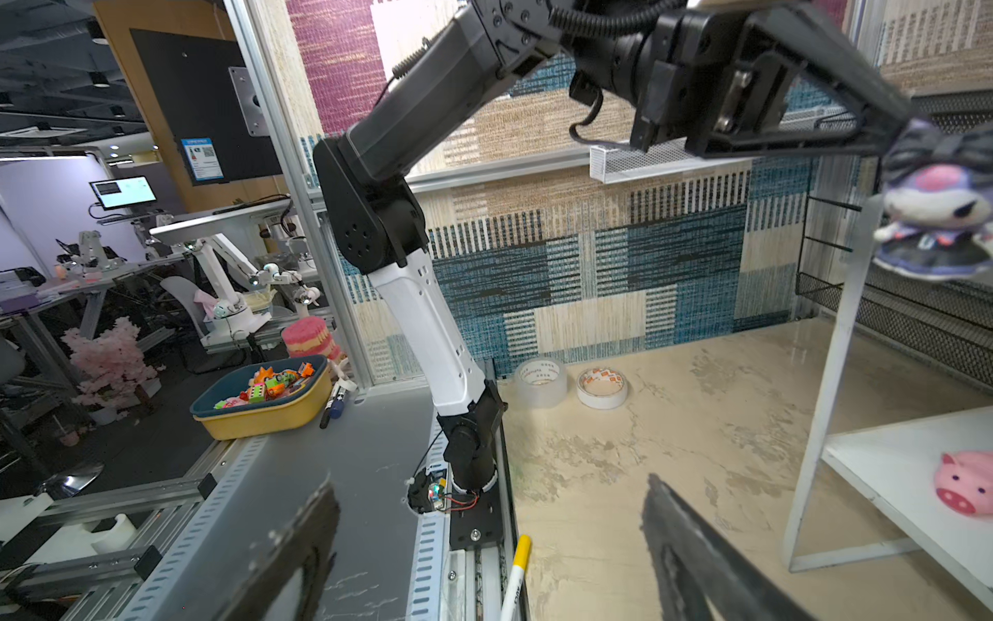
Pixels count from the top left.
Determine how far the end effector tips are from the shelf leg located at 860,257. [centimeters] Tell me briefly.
About 30.3 centimetres.
